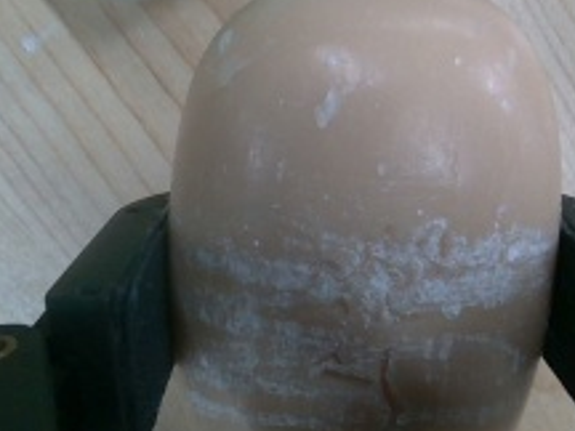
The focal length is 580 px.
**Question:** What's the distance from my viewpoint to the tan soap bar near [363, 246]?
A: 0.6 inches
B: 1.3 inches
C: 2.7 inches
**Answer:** C

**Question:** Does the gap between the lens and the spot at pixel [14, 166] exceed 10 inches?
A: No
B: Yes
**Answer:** A

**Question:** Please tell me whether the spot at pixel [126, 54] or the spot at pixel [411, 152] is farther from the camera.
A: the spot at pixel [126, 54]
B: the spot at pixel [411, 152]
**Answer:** A

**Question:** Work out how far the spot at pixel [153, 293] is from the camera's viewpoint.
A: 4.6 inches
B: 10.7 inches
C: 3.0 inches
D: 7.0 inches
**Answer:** C

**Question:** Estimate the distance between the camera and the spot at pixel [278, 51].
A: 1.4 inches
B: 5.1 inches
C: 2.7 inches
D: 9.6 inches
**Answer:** C

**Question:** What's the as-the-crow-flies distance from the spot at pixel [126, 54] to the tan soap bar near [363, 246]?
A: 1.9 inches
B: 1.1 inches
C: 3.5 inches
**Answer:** C

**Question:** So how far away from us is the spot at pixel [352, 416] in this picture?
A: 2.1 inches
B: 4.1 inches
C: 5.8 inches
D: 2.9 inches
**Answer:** D

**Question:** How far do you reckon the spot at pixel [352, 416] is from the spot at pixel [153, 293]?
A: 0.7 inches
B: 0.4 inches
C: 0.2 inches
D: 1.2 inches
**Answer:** D

